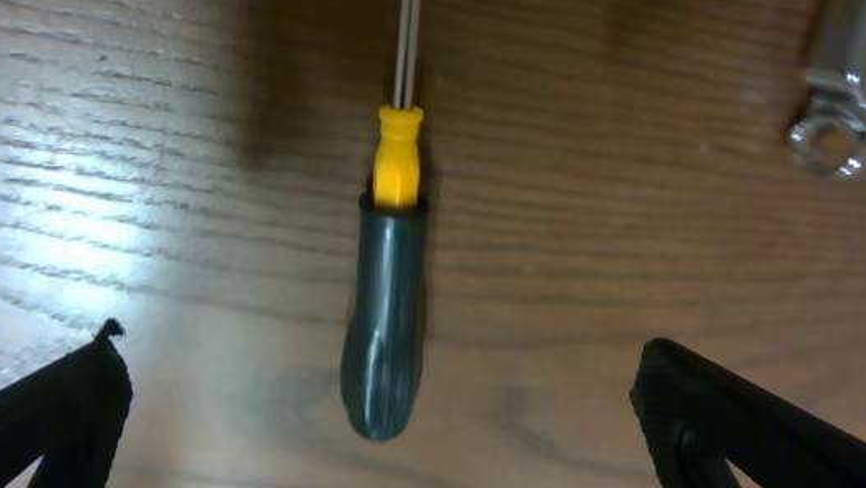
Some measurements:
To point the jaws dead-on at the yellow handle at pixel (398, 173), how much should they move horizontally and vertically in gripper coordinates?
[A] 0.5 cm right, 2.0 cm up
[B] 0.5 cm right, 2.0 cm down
[A] 0.5 cm right, 2.0 cm up

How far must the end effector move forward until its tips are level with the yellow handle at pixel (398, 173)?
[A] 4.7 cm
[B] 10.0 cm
[A] 4.7 cm

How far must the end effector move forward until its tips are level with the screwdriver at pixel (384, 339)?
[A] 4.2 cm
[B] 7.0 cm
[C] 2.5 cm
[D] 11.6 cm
[A] 4.2 cm

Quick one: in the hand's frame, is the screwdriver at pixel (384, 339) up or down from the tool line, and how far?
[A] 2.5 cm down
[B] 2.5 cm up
[A] 2.5 cm down

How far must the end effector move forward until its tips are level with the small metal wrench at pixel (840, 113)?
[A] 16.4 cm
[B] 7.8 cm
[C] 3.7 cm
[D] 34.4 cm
[B] 7.8 cm

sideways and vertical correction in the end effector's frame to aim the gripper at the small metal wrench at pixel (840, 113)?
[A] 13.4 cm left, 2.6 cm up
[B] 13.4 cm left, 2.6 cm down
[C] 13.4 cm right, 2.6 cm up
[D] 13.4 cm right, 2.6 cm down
[C] 13.4 cm right, 2.6 cm up

